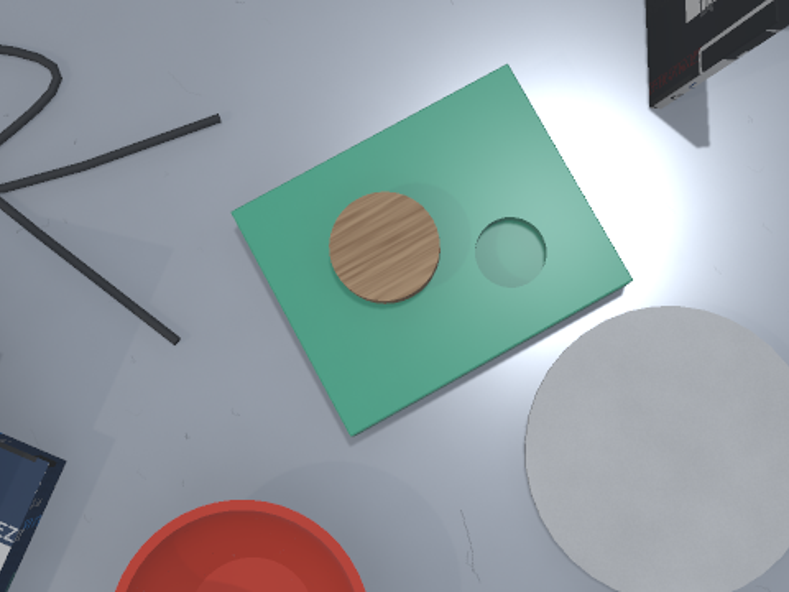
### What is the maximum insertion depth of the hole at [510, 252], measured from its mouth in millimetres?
roughly 6 mm

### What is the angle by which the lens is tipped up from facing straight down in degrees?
roughly 8°

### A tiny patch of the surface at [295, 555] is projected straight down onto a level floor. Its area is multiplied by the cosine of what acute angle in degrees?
roughly 40°

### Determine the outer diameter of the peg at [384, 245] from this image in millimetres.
roughly 36 mm

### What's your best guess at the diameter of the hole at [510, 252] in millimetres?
roughly 24 mm

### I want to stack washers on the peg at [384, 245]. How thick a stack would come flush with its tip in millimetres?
roughly 8 mm

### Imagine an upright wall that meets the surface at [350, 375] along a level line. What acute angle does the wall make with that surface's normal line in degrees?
roughly 0°

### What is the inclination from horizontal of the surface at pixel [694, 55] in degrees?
roughly 74°

